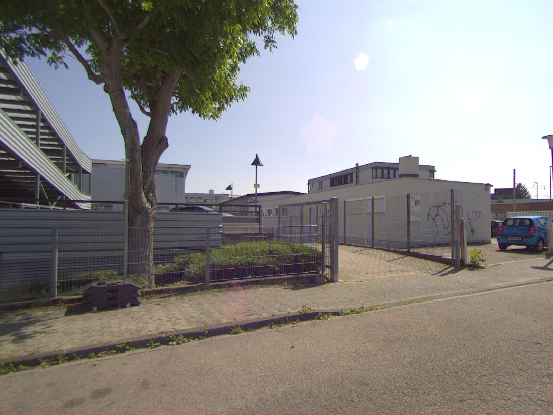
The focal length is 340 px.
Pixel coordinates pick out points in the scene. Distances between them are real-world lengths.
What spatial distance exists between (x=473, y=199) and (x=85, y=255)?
749 inches

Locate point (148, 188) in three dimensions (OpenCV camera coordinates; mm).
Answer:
(-3108, -438, 8453)

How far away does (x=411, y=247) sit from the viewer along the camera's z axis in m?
14.8

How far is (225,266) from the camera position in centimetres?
688

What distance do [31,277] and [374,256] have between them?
1009 centimetres

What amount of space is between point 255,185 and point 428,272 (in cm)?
1091

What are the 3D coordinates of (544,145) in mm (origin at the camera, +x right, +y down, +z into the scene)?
(10313, -2294, 12616)

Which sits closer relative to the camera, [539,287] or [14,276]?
[539,287]

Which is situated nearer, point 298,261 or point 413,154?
point 298,261

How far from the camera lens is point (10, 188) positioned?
68.5ft

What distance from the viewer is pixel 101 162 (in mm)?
56842

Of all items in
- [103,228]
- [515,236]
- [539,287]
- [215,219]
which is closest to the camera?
[539,287]

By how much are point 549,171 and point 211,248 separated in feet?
42.8

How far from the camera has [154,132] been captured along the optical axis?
8440 millimetres

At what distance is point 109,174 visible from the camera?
48087 mm

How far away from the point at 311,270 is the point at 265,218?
3355 centimetres

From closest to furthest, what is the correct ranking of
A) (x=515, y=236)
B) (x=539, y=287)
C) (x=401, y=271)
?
(x=539, y=287), (x=401, y=271), (x=515, y=236)

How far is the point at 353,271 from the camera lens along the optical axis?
29.3 ft

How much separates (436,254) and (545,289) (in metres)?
4.22

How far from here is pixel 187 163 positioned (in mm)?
60662

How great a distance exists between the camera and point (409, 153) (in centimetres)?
1783

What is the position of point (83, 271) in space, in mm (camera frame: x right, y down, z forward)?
(-4810, 1555, 8748)

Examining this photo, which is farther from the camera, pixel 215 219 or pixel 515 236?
pixel 515 236
